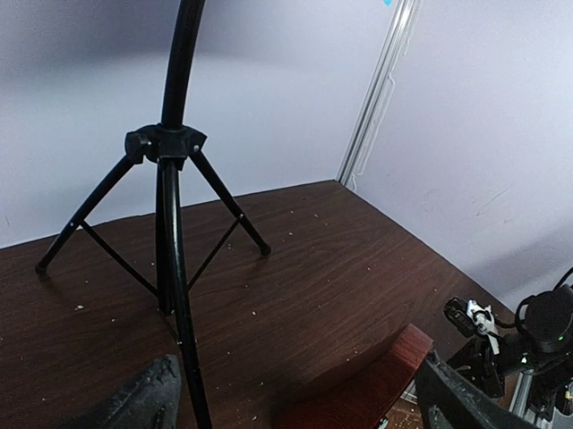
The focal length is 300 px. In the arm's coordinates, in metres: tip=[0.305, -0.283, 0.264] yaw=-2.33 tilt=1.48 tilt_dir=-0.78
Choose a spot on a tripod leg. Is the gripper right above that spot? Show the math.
Tripod leg: pixel (122, 167)
Going straight down, the gripper lands: below the picture
Error right in the picture ≈ -0.164 m
Error up in the picture ≈ 0.183 m
Picture right, in the arm's axes = (cos(yaw), sin(yaw)) = (cos(-2.33), sin(-2.33)) = (-0.688, -0.725)
Picture up, in the arm's axes = (-sin(yaw), cos(yaw)) = (0.725, -0.688)
Move = error right × picture right + error up × picture up = -0.164 × (-0.688, -0.725) + 0.183 × (0.725, -0.688) = (0.246, -0.007) m
Target = tip + move = (0.305, -0.283) + (0.246, -0.007) = (0.551, -0.290) m
Length of the move = √(0.246² + (-0.007)²) = 0.246 m
Lined up (within 0.02 m)? 0.246 ≥ 0.02, so no
